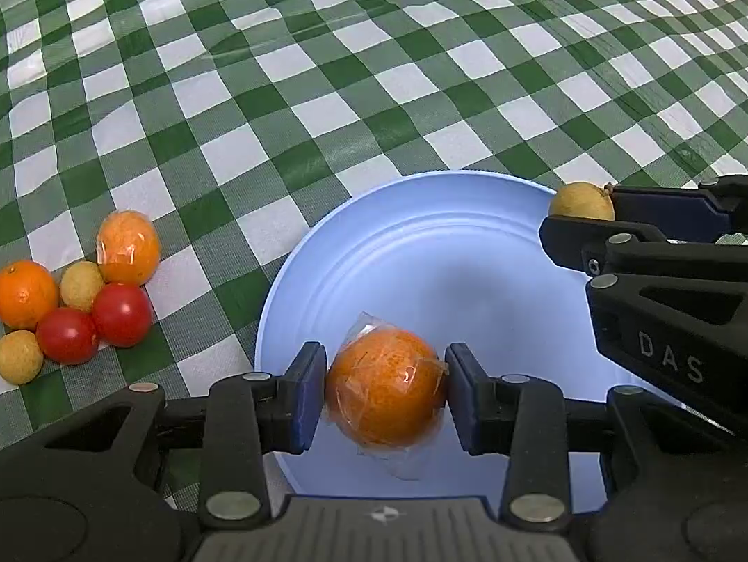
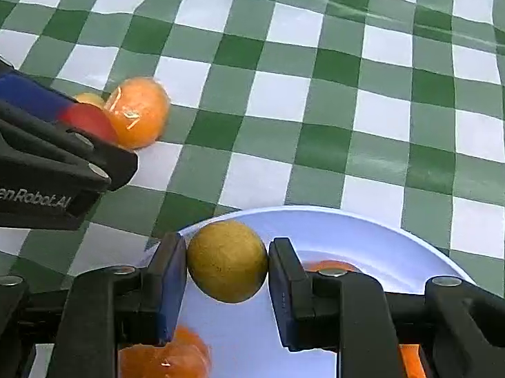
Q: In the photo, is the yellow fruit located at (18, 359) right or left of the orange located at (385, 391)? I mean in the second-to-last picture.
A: left
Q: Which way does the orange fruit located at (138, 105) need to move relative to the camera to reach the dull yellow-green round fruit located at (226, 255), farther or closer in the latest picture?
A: closer
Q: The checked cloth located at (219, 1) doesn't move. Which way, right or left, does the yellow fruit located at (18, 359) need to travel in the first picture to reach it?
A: right
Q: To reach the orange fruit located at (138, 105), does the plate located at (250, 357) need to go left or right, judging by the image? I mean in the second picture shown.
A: left
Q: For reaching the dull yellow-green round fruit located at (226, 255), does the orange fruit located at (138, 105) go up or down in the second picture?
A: down
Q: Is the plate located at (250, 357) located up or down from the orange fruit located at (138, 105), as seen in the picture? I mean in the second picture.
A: down
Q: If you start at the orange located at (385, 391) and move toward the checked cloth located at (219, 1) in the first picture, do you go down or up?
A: up
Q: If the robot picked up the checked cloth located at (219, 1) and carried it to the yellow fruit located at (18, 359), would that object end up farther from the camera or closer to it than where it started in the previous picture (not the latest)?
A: closer
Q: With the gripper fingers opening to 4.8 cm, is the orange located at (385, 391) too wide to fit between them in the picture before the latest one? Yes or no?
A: No.
